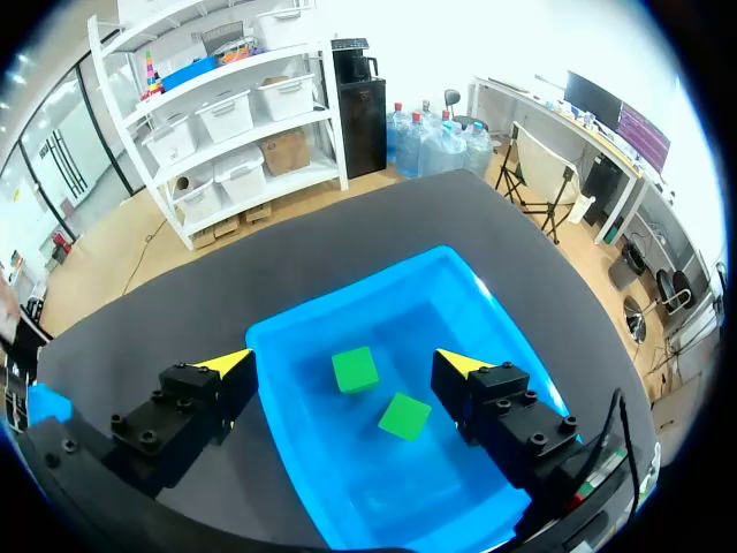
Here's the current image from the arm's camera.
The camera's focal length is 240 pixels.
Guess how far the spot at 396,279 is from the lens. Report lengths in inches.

About 6.8 inches.

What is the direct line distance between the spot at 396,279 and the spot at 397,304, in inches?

Around 1.6 inches, point to point.

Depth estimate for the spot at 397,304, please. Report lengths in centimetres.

It's roughly 20.5 centimetres from the lens.

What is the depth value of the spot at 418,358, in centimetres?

Its depth is about 19.7 centimetres.

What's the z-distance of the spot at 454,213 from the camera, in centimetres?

The depth is 31.3 centimetres.

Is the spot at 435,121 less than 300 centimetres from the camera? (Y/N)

Y

